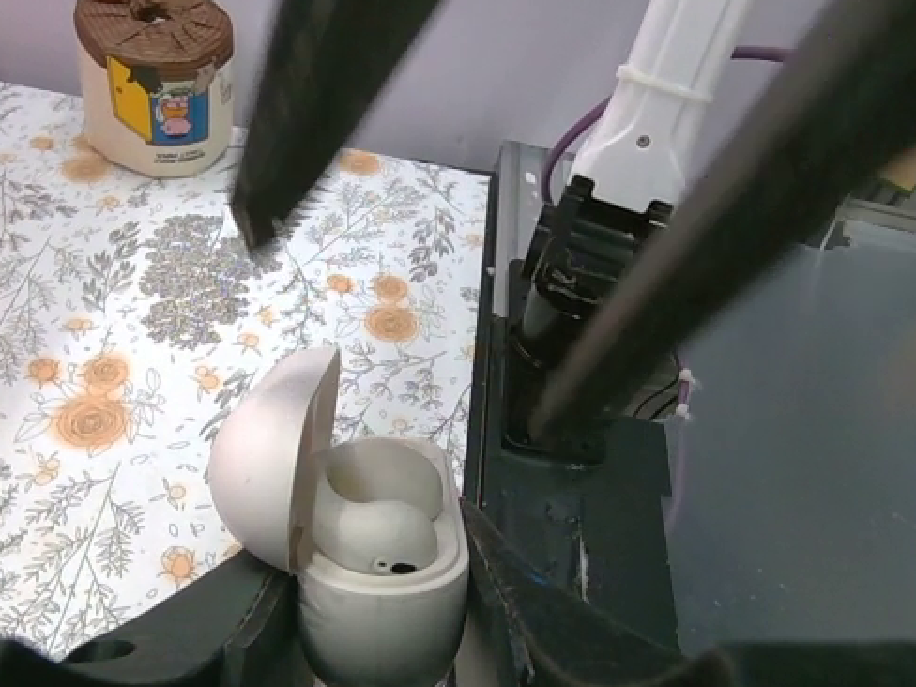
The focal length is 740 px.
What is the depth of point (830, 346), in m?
0.608
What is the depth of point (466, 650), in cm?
9.9
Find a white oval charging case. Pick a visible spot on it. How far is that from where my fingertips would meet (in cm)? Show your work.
Where the fingertips would meet: pixel (385, 514), depth: about 14.9 cm
White oval charging case: pixel (359, 517), depth: about 9.9 cm
Forward = object depth - fingertip depth = 9.9 - 14.9 = -5.0 cm
Right of the fingertips: about -0.3 cm
Down from the fingertips: about -0.6 cm
Distance = sqrt(forward^2 + right^2 + down^2) = sqrt((-5.0)^2 + (-0.3)^2 + (-0.6)^2) = 5.0 cm
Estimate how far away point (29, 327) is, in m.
0.498
